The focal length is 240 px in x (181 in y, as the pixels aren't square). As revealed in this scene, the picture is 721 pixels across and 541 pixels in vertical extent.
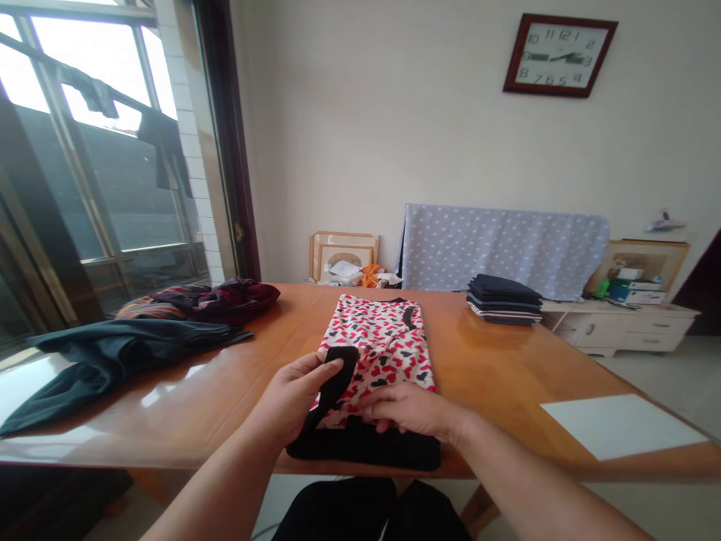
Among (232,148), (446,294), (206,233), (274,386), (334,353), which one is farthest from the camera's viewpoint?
(206,233)

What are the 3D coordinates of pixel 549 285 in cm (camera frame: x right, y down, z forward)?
(133.4, 14.5, 155.8)

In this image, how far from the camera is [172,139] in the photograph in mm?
2331

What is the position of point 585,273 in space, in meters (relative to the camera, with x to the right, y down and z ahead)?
(1.591, 0.024, 1.549)

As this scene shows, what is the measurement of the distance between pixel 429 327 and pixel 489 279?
0.947 ft

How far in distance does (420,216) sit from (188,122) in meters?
1.33

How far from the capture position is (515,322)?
2.339ft

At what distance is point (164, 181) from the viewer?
2.22m

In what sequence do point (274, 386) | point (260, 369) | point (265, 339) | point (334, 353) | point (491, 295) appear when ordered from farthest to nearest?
1. point (491, 295)
2. point (265, 339)
3. point (260, 369)
4. point (334, 353)
5. point (274, 386)

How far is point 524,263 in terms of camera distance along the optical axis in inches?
59.96

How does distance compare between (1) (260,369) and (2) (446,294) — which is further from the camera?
(2) (446,294)

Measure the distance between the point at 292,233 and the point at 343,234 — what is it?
399 millimetres

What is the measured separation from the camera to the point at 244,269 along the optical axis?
1.66 m

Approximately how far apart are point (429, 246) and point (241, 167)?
1.23 meters

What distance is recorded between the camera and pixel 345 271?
5.519 feet

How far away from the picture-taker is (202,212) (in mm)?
1552

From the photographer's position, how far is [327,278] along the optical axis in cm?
180.8

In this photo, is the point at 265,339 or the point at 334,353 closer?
the point at 334,353

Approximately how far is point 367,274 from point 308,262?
1.914ft

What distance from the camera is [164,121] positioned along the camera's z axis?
2325mm

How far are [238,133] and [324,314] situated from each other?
1381 millimetres

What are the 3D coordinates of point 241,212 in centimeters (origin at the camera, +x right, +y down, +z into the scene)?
(-68.9, -44.8, 150.3)

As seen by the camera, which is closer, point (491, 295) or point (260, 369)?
point (260, 369)
